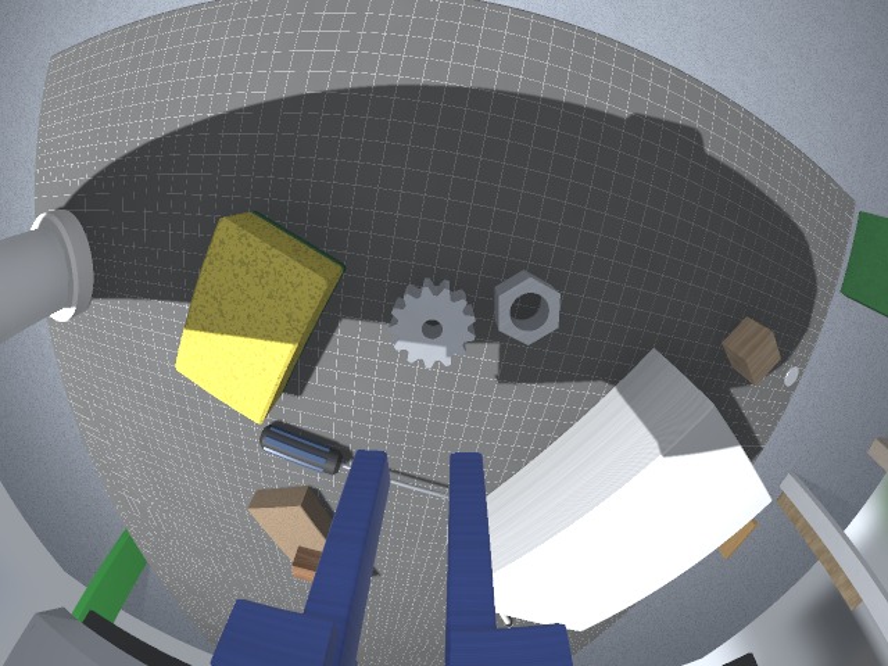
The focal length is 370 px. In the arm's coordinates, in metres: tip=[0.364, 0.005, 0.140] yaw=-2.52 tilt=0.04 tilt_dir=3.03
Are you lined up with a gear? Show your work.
Gear: at (432, 336)
Spot straight below the gripper: (429, 341)
Gap right in the image ~ 0.001 m
Gap up in the image ~ 0.001 m
Image right, in the arm's axes = (cos(yaw), sin(yaw)) = (cos(-2.52), sin(-2.52)) = (-0.813, -0.582)
Image up, in the arm's axes = (-sin(yaw), cos(yaw)) = (0.582, -0.813)
Move = gap right * image right + gap up * image up = 0.001 * (-0.813, -0.582) + 0.001 * (0.582, -0.813) = (0.000, -0.001) m
New position = tip + move = (0.364, 0.005) + (0.000, -0.001) = (0.364, 0.004) m
Distance to move = sqrt(0.000**2 + (-0.001)**2) = 0.001 m
Lined up (within 0.02 m)? 0.001 < 0.02, so yes
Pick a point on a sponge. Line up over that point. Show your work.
Sponge: at (254, 311)
Spot straight below the gripper: (429, 341)
Gap right in the image ~ -0.085 m
Gap up in the image ~ 0.024 m
Image right, in the arm's axes = (cos(yaw), sin(yaw)) = (cos(-2.52), sin(-2.52)) = (-0.813, -0.582)
Image up, in the arm's axes = (-sin(yaw), cos(yaw)) = (0.582, -0.813)
Move = gap right * image right + gap up * image up = -0.085 * (-0.813, -0.582) + 0.024 * (0.582, -0.813) = (0.083, 0.030) m
New position = tip + move = (0.364, 0.005) + (0.083, 0.030) = (0.447, 0.035) m
Distance to move = sqrt(0.083**2 + 0.030**2) = 0.088 m
Lined up to begin with (within 0.02 m)? 0.088 >= 0.02, so no
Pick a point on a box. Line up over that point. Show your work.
Box: at (620, 502)
Spot straight below the gripper: (429, 341)
Gap right in the image ~ 0.103 m
Gap up in the image ~ -0.075 m
Image right, in the arm's axes = (cos(yaw), sin(yaw)) = (cos(-2.52), sin(-2.52)) = (-0.813, -0.582)
Image up, in the arm's axes = (-sin(yaw), cos(yaw)) = (0.582, -0.813)
Move = gap right * image right + gap up * image up = 0.103 * (-0.813, -0.582) + (-0.075) * (0.582, -0.813) = (-0.127, 0.001) m
New position = tip + move = (0.364, 0.005) + (-0.127, 0.001) = (0.237, 0.006) m
Distance to move = sqrt((-0.127)**2 + 0.001**2) = 0.127 m
Lined up to begin with (within 0.02 m)? 0.127 >= 0.02, so no
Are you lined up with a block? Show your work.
Block: at (305, 564)
Spot straight below the gripper: (429, 341)
Gap right in the image ~ -0.105 m
Gap up in the image ~ -0.187 m
Image right, in the arm's axes = (cos(yaw), sin(yaw)) = (cos(-2.52), sin(-2.52)) = (-0.813, -0.582)
Image up, in the arm's axes = (-sin(yaw), cos(yaw)) = (0.582, -0.813)
Move = gap right * image right + gap up * image up = -0.105 * (-0.813, -0.582) + (-0.187) * (0.582, -0.813) = (-0.023, 0.213) m
New position = tip + move = (0.364, 0.005) + (-0.023, 0.213) = (0.341, 0.218) m
Distance to move = sqrt((-0.023)**2 + 0.213**2) = 0.214 m
Lined up (within 0.02 m)? 0.214 >= 0.02, so no
